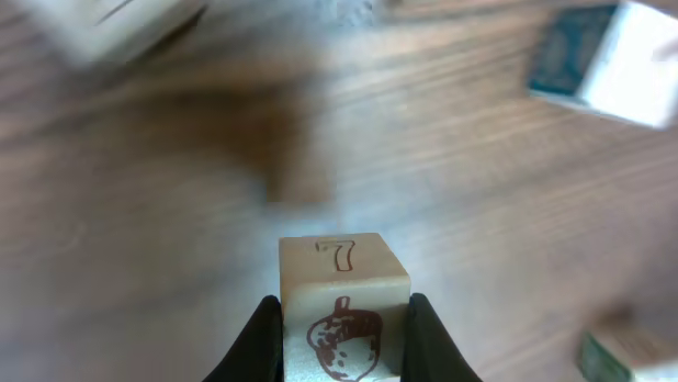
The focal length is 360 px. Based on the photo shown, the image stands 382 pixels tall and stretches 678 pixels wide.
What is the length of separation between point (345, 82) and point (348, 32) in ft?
0.054

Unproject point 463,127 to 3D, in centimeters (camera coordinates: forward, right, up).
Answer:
(13.9, 4.9, 2.5)

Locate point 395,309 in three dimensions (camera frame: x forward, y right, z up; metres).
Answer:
(0.085, 0.013, -0.028)

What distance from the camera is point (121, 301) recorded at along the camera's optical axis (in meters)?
0.139

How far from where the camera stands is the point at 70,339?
14.2cm

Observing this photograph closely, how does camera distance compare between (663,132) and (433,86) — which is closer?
(433,86)

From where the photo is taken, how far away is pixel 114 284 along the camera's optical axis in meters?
0.136

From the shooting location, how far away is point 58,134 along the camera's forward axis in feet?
0.373

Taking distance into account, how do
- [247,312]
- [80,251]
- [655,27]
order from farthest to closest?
[247,312] → [80,251] → [655,27]

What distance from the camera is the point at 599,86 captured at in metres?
0.109

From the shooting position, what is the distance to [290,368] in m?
0.087

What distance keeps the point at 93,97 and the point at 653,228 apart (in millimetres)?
250

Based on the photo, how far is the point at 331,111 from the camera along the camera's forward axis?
0.417 ft

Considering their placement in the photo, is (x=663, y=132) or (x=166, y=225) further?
(x=663, y=132)

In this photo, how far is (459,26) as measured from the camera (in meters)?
0.124

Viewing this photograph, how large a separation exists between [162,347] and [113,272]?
0.041 meters

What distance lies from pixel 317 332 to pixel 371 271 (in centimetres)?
1.9

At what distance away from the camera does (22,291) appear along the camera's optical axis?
13.1 centimetres

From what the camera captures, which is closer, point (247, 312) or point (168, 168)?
point (168, 168)

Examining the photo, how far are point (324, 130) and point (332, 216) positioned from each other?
35mm

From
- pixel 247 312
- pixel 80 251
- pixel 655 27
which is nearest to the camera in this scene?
pixel 655 27

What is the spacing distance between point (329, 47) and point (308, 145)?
34 mm

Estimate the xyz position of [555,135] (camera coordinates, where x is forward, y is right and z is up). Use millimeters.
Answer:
(148, 90, 23)
